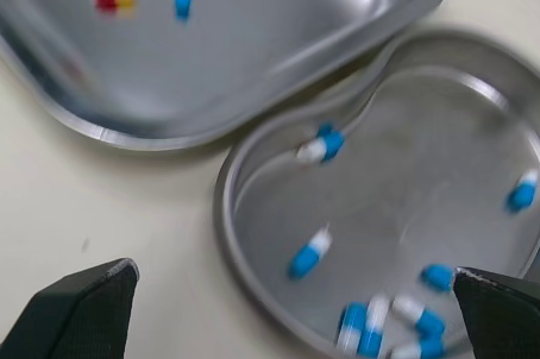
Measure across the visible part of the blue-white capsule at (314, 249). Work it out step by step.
True size ~ 2.4 cm
Edges: (290, 276), (330, 233)
Size in pixels = sqrt((330 - 290)**2 + (276 - 233)**2) = 59 px
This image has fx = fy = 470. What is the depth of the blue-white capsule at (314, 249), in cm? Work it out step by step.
Depth = focal length * true size / size in pixels = 470 * 2.4 / 59 = 19.1 cm
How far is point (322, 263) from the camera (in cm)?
18.2
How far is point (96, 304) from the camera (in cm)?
7.8
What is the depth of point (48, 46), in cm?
18.7
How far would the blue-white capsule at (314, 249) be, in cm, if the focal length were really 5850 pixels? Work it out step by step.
Depth = focal length * true size / size in pixels = 5850 * 2.4 / 59 = 238.0 cm
